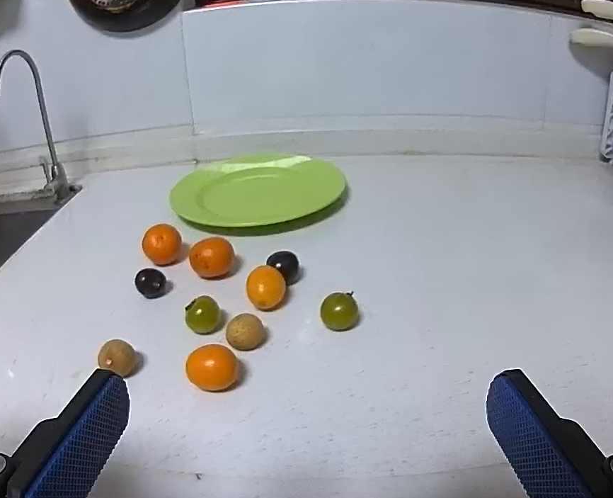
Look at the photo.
From the camera, how far is the point at (248, 156)?
Answer: approx. 61.1 cm
Is the point at (391, 37) farther from the camera than the point at (343, 433)?
Answer: yes
distance from camera to the point at (486, 132)?
Answer: approx. 63.3 cm
Give the depth of the point at (478, 278) relative to the camera.
Answer: approx. 36.8 cm
In the actual world, the point at (478, 278) is how far from the point at (486, 132)?
Answer: approx. 36.3 cm
Quick check: how far is the point at (391, 37) from the point at (343, 433)?
Answer: approx. 54.8 cm
